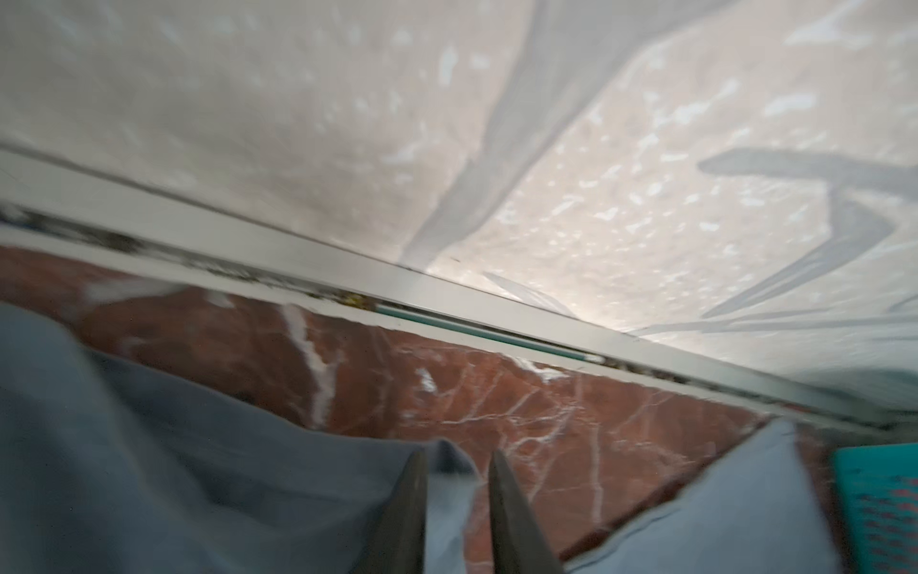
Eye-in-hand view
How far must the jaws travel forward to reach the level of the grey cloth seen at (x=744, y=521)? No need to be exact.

0.09 metres.

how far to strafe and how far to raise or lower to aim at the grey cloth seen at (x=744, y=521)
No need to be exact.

Right by 0.23 metres / down by 0.19 metres.

